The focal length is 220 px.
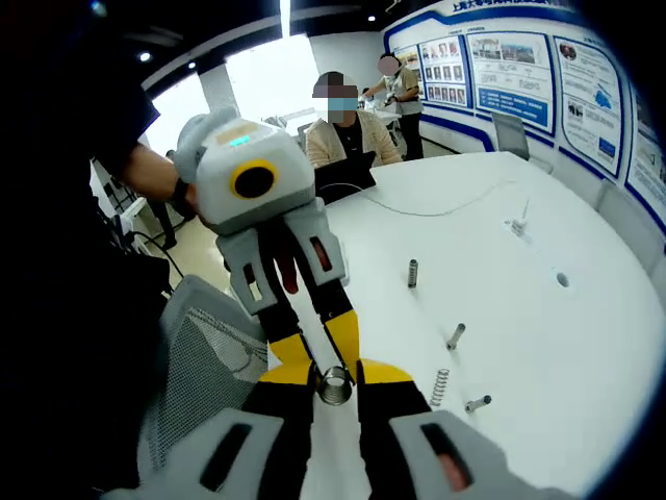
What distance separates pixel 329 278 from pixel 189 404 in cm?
26.2

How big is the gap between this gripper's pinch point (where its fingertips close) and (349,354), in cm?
0.4

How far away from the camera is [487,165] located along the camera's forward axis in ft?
2.23

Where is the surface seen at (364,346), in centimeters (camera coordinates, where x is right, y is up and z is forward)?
(4.1, -13.1, 30.6)

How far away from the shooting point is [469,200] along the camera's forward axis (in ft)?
1.71

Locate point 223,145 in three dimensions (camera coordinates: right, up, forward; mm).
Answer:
(-60, 60, 93)

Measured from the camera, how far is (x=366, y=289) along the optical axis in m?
0.38

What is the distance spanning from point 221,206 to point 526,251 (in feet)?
1.78

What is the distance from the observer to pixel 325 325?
13.2cm

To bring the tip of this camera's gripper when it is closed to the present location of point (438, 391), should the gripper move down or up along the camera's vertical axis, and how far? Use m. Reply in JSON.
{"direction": "down", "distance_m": 0.116}

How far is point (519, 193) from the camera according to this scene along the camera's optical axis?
1.680 feet

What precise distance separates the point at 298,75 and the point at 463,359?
4597mm

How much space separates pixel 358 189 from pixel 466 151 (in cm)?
276.6

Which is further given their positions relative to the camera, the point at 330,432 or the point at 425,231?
the point at 425,231

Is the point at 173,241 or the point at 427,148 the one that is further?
the point at 427,148

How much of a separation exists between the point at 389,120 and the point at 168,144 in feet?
12.29

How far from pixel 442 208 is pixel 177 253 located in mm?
2783

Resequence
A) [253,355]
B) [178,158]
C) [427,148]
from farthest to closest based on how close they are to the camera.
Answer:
[427,148]
[253,355]
[178,158]

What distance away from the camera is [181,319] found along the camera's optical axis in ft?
0.81

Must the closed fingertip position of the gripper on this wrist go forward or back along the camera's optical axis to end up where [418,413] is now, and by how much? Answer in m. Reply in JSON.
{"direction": "back", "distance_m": 0.068}

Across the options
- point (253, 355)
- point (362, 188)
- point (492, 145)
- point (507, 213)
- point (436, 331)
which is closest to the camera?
point (436, 331)

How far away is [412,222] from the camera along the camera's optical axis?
497mm

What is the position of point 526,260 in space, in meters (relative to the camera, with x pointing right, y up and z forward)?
(0.400, -0.006, 0.337)

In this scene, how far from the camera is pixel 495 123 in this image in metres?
1.16

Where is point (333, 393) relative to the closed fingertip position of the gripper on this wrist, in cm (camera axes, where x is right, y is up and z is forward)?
(-0.6, -1.7, -1.5)

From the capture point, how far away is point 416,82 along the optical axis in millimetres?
1528
